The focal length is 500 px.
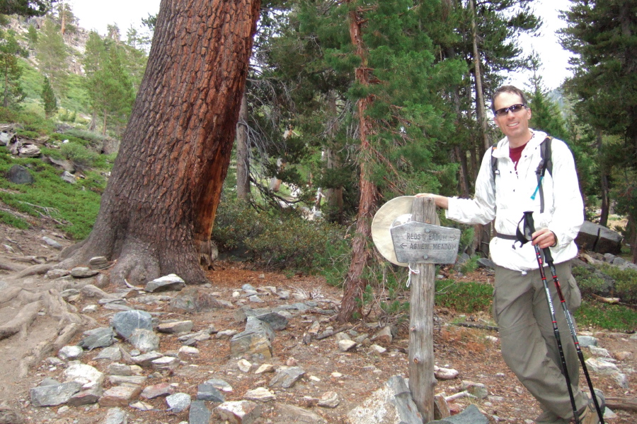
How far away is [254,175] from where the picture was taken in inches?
658

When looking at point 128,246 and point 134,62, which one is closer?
point 128,246

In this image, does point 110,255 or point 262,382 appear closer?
point 262,382

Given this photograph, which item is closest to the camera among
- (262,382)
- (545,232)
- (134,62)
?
(545,232)

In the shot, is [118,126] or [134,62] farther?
[134,62]

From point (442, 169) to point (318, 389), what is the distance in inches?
112

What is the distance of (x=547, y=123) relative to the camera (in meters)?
14.5

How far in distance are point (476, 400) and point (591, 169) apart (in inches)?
1162

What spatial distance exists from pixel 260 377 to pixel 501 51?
15.1 metres

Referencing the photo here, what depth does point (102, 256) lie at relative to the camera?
21.4 ft

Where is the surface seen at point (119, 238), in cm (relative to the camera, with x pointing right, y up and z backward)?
(-264, -35, -664)

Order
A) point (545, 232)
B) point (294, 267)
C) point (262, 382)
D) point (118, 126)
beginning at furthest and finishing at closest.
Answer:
point (118, 126), point (294, 267), point (262, 382), point (545, 232)

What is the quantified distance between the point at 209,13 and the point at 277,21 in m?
8.77

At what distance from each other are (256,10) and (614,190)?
21.2 meters

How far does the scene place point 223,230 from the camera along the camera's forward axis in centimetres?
994

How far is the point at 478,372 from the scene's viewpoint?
15.0 ft

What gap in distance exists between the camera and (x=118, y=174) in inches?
260

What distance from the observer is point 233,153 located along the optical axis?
19156 millimetres

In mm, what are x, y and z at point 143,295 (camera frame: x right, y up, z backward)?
(-2079, -987, -5938)

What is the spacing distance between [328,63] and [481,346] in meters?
3.43

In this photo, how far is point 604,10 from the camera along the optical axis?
19.1 meters

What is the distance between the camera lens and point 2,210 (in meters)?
10.6

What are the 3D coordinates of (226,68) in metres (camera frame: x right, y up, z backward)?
(-1.20, 1.88, -6.54)
